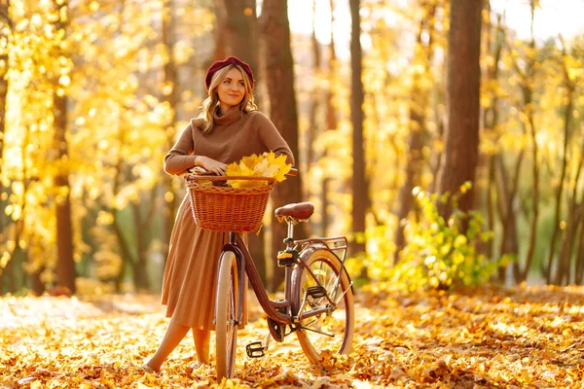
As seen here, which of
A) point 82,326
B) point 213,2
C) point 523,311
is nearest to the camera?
point 523,311

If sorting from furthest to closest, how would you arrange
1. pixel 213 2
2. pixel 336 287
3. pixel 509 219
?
pixel 509 219 → pixel 213 2 → pixel 336 287

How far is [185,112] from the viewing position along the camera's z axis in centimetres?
4380

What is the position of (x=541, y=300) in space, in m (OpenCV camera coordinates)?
(2.97, 1.25, 16.88)

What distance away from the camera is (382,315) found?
15.5 meters

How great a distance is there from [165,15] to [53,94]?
12.1 metres

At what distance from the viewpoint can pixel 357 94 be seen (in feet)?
87.6

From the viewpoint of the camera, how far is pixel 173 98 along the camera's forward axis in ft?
123

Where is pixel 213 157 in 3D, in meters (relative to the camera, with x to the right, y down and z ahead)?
(-0.53, -0.25, 9.53)

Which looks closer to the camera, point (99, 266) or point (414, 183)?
point (414, 183)

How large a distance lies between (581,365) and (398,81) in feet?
91.1

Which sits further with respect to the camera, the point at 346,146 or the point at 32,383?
the point at 346,146

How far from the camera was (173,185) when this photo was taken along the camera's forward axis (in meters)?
37.9

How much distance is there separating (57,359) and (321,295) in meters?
2.47

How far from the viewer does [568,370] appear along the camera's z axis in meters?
9.66

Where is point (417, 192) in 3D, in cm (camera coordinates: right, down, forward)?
(149, -3, 1696)

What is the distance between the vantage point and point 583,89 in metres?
31.1

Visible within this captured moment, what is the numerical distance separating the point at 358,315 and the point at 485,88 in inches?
608

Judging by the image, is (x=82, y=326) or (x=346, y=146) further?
(x=346, y=146)

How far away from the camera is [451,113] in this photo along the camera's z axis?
18489 millimetres

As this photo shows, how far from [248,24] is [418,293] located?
22.5 feet

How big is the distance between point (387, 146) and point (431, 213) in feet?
85.9

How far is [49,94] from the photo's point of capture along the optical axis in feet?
73.7
